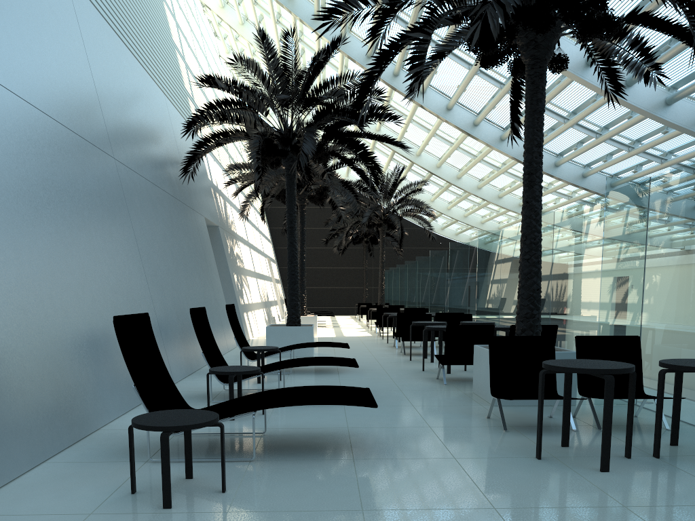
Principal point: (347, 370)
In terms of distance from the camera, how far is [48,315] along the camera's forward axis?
5295 mm

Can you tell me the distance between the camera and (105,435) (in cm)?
558

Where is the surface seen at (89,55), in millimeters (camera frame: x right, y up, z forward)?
(-3589, 4395, 8244)

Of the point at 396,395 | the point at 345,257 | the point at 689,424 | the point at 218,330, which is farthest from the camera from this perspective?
the point at 345,257

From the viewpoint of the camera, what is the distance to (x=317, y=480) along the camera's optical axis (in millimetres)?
4212

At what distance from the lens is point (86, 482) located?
4166 millimetres

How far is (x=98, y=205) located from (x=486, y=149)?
1590 cm

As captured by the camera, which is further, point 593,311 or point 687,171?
point 593,311

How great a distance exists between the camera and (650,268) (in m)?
6.75

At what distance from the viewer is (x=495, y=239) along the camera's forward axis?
40.6ft

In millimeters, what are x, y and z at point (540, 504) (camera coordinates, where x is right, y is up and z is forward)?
(1219, -845, 3736)

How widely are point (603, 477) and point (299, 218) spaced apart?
1553 cm

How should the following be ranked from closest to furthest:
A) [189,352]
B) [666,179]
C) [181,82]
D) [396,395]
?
[666,179]
[396,395]
[189,352]
[181,82]

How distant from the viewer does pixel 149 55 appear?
1233 cm

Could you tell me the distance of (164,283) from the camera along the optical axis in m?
9.44

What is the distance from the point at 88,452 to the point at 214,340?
10.6 ft

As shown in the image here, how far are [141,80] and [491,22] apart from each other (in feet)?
26.0

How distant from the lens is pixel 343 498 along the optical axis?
12.6 ft

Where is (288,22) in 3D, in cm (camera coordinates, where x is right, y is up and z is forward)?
(-207, 1218, 2067)

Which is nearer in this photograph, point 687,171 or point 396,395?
point 687,171

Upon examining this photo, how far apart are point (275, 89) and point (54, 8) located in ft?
16.2

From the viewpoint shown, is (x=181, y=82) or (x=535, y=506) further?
(x=181, y=82)

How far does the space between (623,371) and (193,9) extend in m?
23.8
